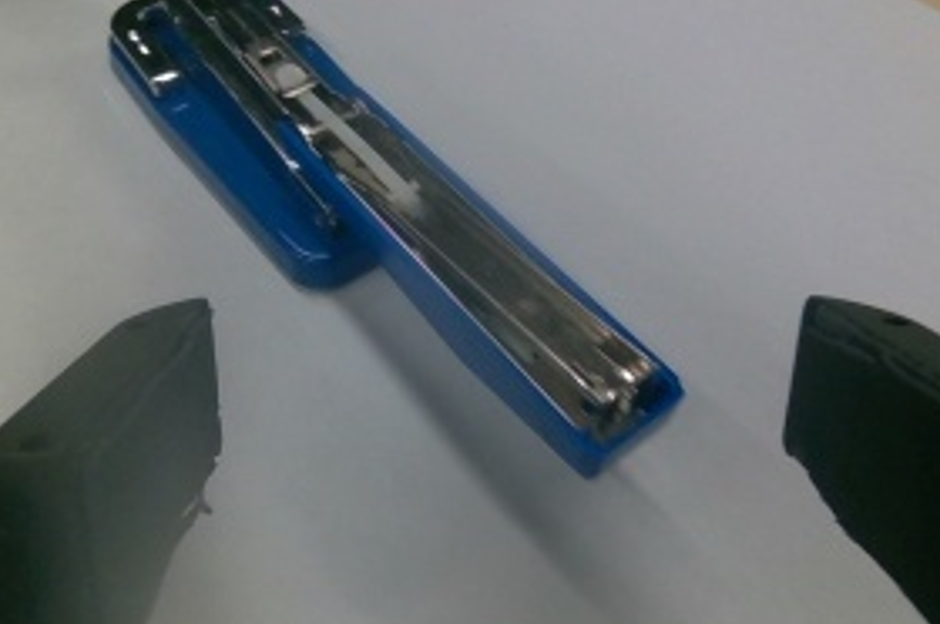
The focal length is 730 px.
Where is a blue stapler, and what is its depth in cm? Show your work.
Pixel: (344, 199)
Opposite edges: (296, 282), (426, 146)
Size in pixels = √((426 - 296)² + (282 - 146)²) = 188 px
True size ≈ 4.7 cm
Distance from the camera = focal length · true size / size in pixels = 730 · 4.7 / 188 = 18.2 cm
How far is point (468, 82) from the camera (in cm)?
24.1
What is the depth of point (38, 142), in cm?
22.1
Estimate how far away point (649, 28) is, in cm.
26.2
